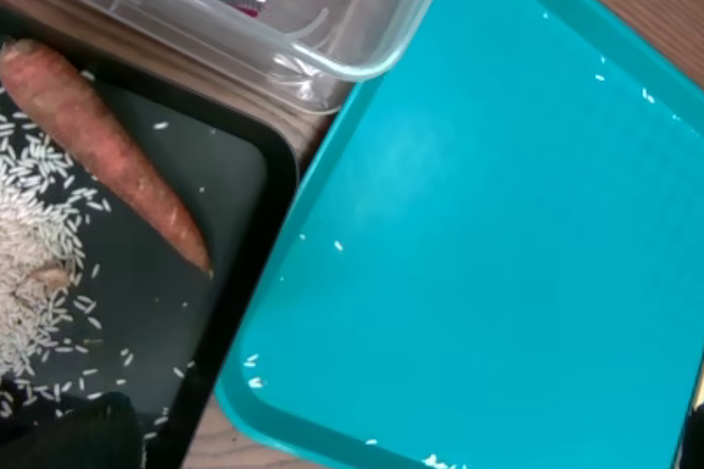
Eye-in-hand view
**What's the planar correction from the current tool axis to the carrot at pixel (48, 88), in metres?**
The gripper should go 0.151 metres left and 0.020 metres up.

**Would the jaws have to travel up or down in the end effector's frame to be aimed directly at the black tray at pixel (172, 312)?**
Move the gripper down.

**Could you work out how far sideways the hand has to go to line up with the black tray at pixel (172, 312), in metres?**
Close to 0.121 metres left.

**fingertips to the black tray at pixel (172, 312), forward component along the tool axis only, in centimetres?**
16.4 centimetres along the approach axis.

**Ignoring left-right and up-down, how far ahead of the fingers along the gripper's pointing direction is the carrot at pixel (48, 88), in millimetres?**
Estimated 162 millimetres.

